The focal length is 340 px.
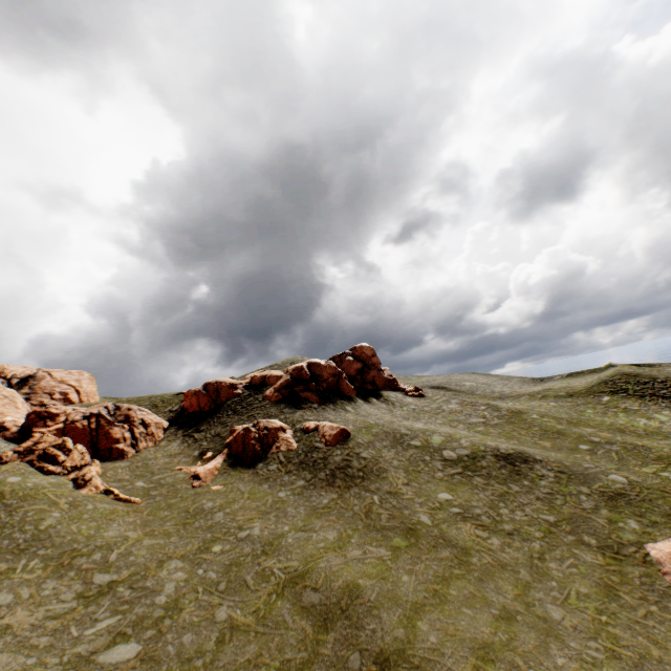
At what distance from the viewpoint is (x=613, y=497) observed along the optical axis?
2488 centimetres

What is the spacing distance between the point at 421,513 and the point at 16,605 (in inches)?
877

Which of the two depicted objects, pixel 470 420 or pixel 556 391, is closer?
pixel 470 420

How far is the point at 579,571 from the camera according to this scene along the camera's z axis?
741 inches

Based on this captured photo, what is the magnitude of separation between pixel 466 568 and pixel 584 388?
48.4 m

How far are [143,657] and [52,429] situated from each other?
87.8 ft

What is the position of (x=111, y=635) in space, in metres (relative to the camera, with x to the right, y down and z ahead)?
(-9.92, 13.32, 14.88)

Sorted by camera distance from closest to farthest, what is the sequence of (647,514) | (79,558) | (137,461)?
(79,558) → (647,514) → (137,461)

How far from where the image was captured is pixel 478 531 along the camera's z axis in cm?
2192

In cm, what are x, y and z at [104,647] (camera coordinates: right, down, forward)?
(-990, 1336, 1437)

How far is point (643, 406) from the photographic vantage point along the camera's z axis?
146 feet

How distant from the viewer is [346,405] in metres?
41.0

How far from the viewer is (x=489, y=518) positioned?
914 inches

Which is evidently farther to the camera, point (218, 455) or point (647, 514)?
point (218, 455)

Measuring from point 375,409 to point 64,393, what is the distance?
182 feet

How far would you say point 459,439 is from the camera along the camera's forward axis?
33.3 metres

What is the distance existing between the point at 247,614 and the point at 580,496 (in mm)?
24353

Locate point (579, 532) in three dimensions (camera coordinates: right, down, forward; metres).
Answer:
(15.89, 12.82, 21.88)

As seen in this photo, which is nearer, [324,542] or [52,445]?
[324,542]

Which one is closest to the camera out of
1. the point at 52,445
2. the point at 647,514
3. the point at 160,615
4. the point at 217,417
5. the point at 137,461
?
the point at 160,615

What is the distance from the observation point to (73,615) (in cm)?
1557

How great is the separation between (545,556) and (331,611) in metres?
13.3

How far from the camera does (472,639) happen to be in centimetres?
1420
